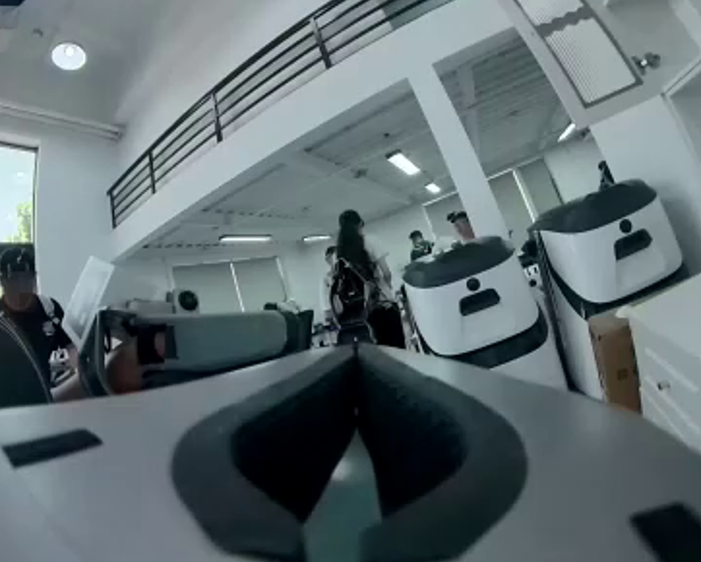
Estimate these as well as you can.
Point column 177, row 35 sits 9.9 feet from the camera.
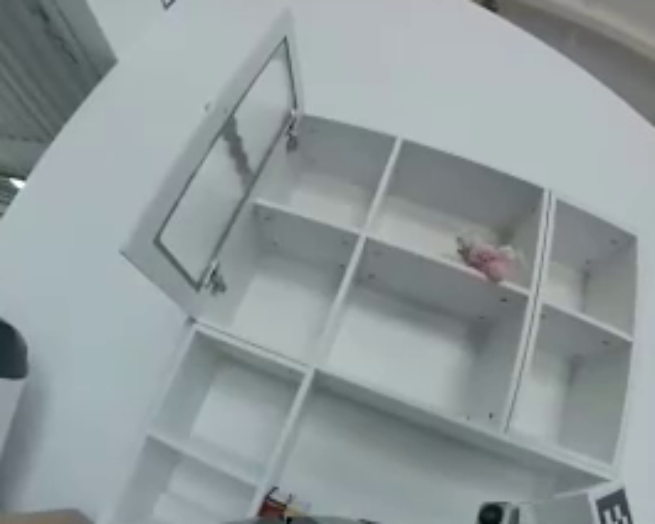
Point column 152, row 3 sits 5.6 feet from the camera.
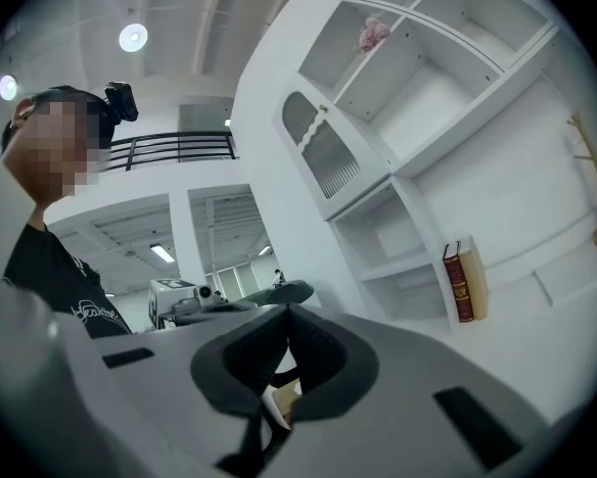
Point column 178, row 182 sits 4.6 feet from the camera.
